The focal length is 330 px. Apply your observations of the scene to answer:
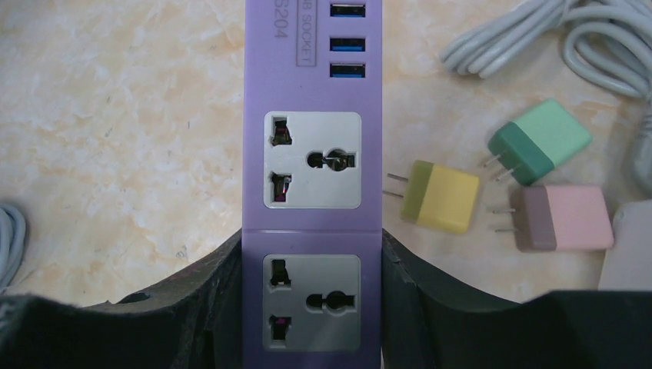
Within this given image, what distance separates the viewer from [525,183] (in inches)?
8.93

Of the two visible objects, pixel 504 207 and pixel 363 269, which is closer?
pixel 363 269

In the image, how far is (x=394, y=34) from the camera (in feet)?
0.941

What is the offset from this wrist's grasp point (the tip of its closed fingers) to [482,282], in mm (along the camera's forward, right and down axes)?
(76, 110, 45)

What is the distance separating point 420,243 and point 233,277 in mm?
169

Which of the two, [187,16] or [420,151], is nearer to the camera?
[420,151]

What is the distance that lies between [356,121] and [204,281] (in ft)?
0.226

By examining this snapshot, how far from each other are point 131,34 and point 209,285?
0.381 meters

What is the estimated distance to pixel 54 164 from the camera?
0.336 m

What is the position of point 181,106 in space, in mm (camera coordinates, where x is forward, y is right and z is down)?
(318, -139, -77)

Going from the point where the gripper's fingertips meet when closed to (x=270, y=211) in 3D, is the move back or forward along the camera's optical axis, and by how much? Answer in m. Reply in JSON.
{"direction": "back", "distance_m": 0.036}

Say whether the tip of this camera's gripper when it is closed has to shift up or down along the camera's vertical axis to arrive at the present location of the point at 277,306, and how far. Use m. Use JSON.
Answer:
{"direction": "down", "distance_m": 0.020}

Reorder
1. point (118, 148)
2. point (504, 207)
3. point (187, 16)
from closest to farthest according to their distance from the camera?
point (504, 207) < point (118, 148) < point (187, 16)

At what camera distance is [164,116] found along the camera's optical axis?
0.320m

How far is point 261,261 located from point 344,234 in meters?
0.030

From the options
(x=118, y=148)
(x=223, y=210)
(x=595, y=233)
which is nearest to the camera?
(x=595, y=233)

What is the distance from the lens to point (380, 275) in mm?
113

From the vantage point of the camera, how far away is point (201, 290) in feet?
0.254

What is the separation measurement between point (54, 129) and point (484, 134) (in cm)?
41.9

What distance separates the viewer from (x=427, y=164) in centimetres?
22.6

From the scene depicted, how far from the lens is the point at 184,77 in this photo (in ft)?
1.070

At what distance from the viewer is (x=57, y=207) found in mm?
321

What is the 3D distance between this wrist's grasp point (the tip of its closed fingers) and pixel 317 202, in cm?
3.9

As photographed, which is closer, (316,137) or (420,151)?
(316,137)

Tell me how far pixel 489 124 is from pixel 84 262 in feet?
1.197

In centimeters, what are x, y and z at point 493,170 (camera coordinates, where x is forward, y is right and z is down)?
(24.1, 12.2, -1.2)

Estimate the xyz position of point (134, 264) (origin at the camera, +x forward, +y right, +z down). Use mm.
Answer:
(287, -167, 68)
